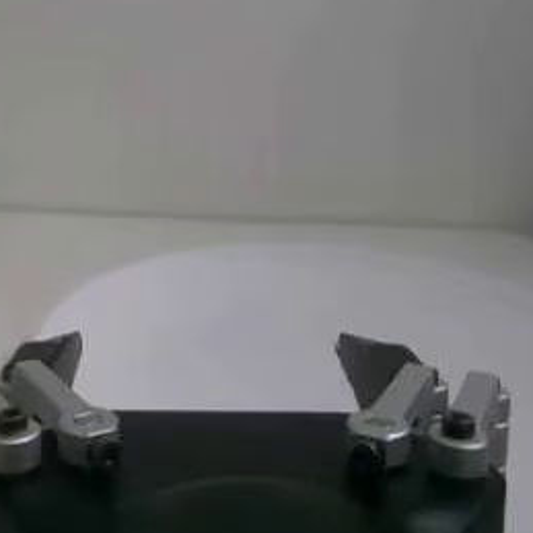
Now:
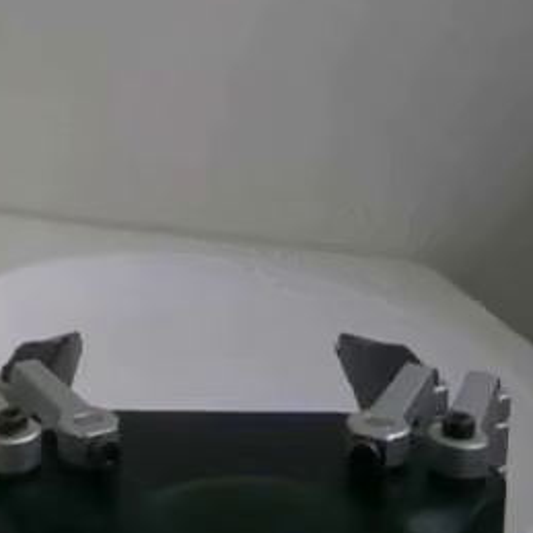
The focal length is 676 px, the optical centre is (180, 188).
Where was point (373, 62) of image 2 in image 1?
[456, 27]
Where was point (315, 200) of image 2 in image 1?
[403, 178]
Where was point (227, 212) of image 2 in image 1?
[310, 198]
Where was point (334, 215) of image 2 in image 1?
[424, 192]
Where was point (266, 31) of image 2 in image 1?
[339, 6]
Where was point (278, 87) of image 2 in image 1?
[356, 63]
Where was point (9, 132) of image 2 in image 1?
[83, 133]
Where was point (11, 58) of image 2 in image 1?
[79, 58]
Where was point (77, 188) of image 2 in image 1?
[155, 184]
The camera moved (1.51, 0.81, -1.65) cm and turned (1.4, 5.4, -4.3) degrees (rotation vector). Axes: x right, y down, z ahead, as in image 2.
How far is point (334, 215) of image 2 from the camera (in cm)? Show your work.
In image 1: (424, 192)
Lens distortion: small
Corrected for the turn = (424, 192) rotated by (-1.4, -5.4, 4.3) degrees = (353, 224)
Parallax in x = 353 - 334 = 19 px
Pixels from centre = 353 - 180 = 173 px
Depth = (focal length × move right - pixels from centre × move ahead) / parallax = (676 × 1.51 - 173 × (-1.65)) / 19 = (1020.76 - (-285.45)) / 19 = 1306.21 / 19 = 68.7 cm
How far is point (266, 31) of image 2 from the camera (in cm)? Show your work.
In image 1: (339, 6)
Lens distortion: small
Corrected for the turn = (339, 6) rotated by (-1.4, -5.4, 4.3) degrees = (285, 36)
Parallax in x = 285 - 266 = 19 px
Pixels from centre = 285 - 180 = 105 px
Depth = (focal length × move right - pixels from centre × move ahead) / parallax = (676 × 1.51 - 105 × (-1.65)) / 19 = (1020.76 - (-173.25)) / 19 = 1194.01 / 19 = 62.8 cm
